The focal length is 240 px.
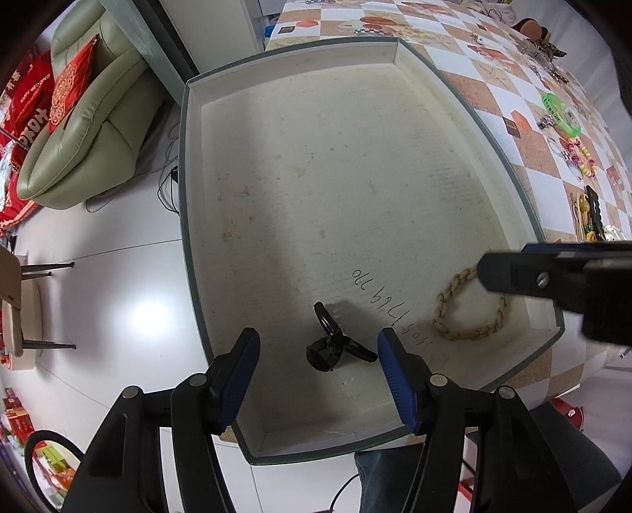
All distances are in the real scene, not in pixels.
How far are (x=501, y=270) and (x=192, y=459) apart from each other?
0.422ft

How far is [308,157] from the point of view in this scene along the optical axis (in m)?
0.158

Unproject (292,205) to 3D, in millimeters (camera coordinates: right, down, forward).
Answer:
(-17, -41, 152)

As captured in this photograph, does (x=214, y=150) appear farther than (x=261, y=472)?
No

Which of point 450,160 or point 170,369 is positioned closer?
point 450,160

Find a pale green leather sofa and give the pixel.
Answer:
[91,130]

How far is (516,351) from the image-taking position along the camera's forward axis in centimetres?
11.5

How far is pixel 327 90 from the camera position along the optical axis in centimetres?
17.2

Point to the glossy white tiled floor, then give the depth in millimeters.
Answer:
(119, 284), 768 millimeters

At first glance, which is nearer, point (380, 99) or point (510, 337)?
point (510, 337)

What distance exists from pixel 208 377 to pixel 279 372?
0.068 meters

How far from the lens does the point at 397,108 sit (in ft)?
0.540

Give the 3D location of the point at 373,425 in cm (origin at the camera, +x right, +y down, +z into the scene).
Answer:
(3.0, 8.4, 11.0)

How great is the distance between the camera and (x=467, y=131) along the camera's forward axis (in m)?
0.138

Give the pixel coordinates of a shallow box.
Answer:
[190,197]

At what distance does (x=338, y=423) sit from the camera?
12.2 centimetres

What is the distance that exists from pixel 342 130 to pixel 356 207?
67 mm

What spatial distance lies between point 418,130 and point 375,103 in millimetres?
44

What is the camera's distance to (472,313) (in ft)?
0.436

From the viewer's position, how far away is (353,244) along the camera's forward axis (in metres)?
0.145
